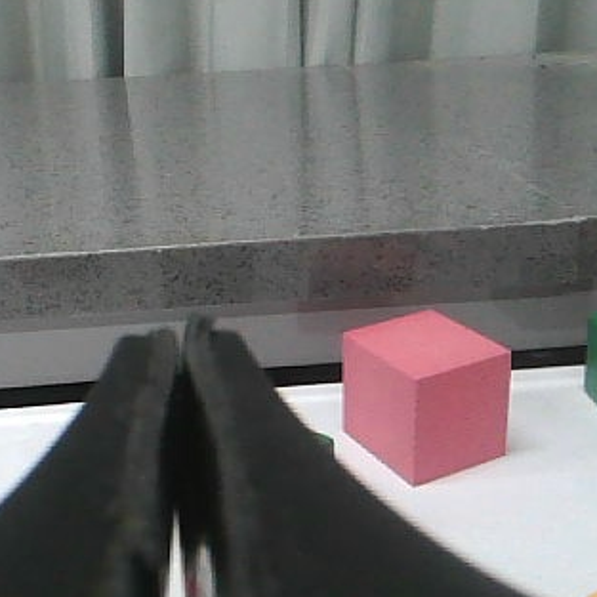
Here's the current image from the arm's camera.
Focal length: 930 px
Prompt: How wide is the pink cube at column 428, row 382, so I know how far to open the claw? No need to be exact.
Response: About 8 cm.

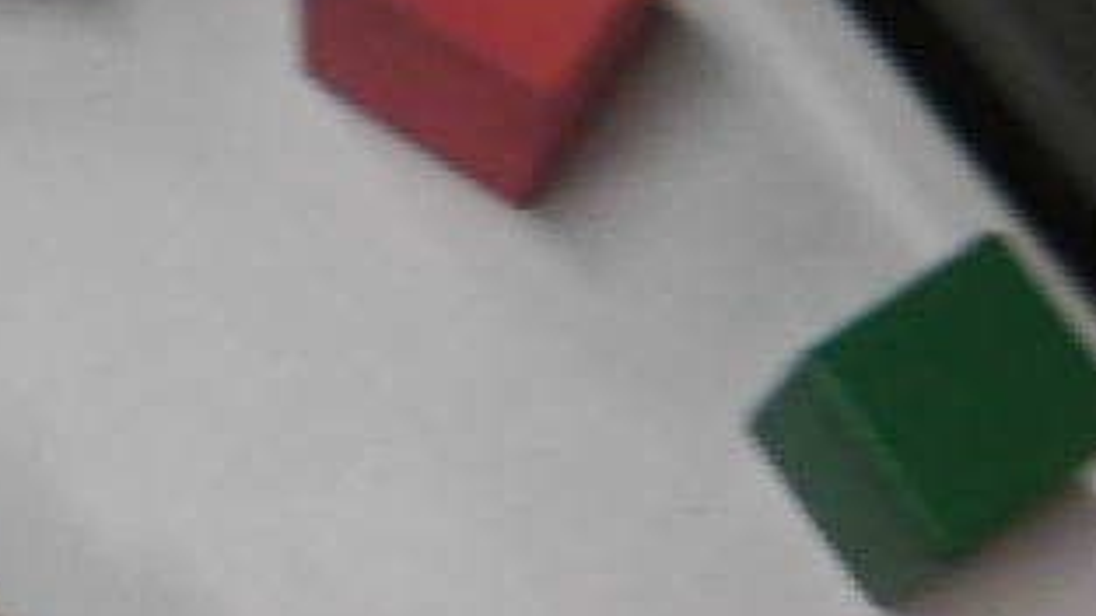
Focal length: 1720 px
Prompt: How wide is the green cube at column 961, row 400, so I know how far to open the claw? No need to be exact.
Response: About 6 cm.

